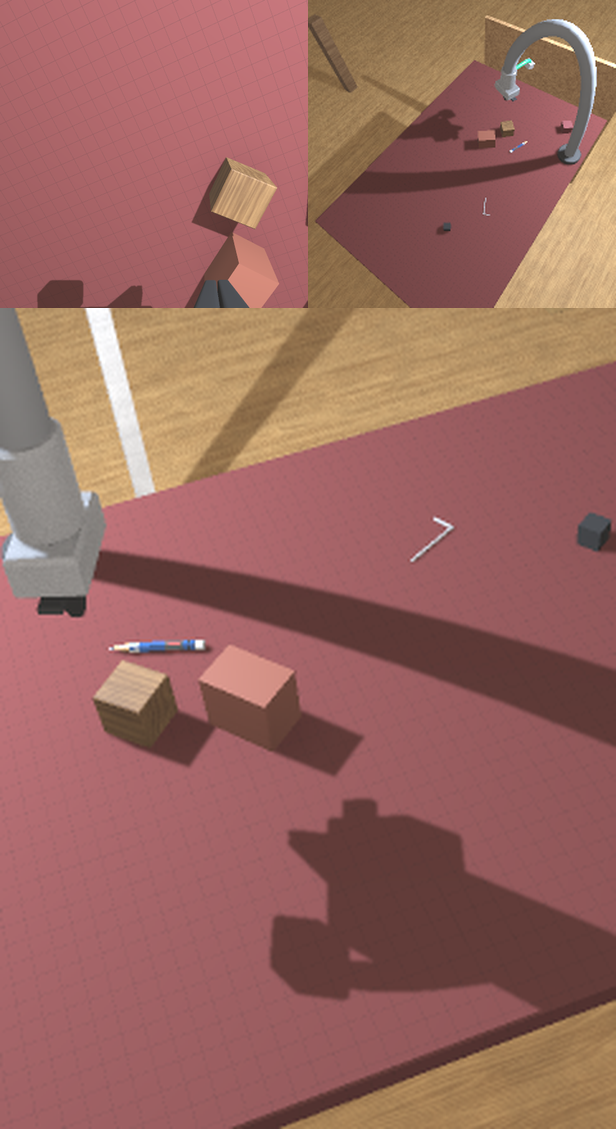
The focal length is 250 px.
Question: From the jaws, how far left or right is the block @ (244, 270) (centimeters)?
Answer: right by 4.2 centimeters

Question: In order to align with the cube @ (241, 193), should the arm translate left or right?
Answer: right

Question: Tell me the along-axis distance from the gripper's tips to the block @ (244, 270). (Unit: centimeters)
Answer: 11.2 centimeters

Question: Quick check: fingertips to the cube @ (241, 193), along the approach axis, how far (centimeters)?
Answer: 12.4 centimeters

